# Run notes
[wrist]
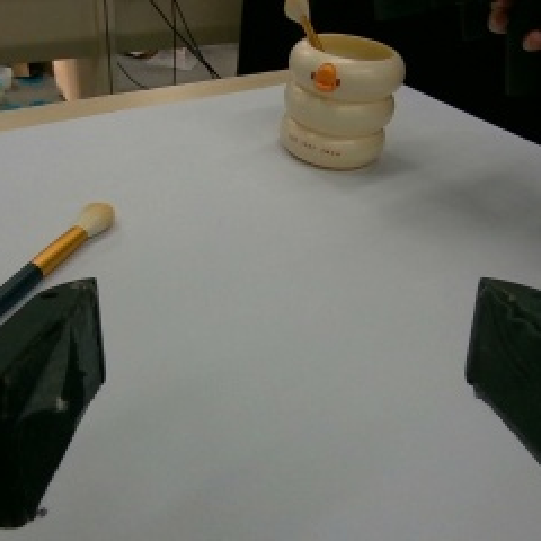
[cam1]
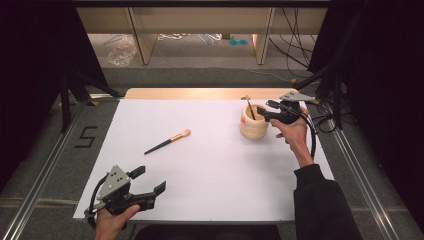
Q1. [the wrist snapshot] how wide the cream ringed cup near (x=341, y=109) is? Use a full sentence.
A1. For the cream ringed cup near (x=341, y=109), the width is 9.9 centimetres.

